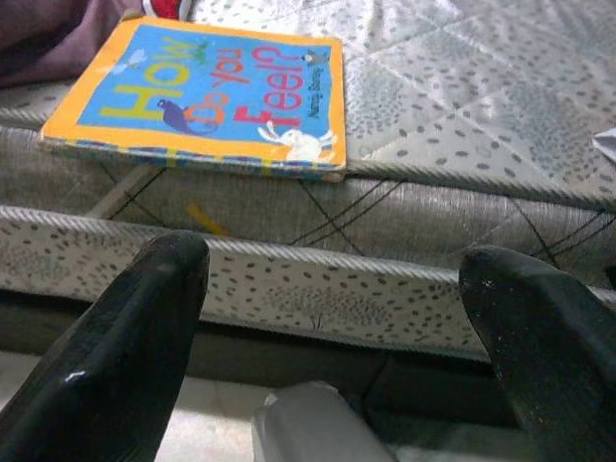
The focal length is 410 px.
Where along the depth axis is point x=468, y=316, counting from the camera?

3.8 inches

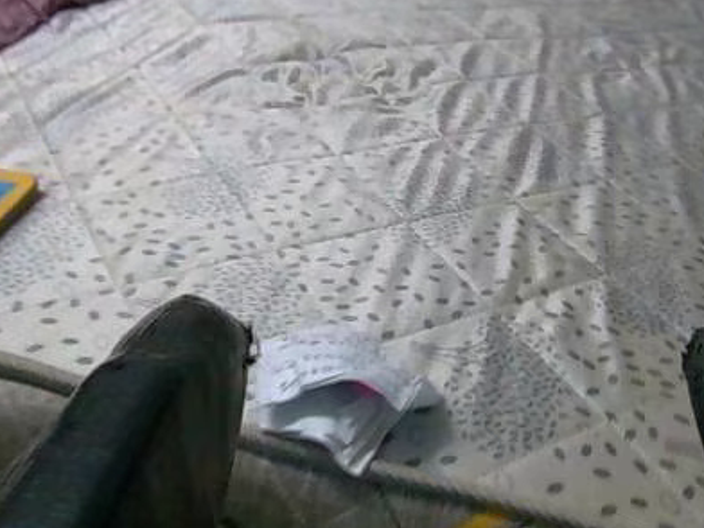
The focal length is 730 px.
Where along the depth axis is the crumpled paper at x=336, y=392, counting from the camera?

13.2 inches

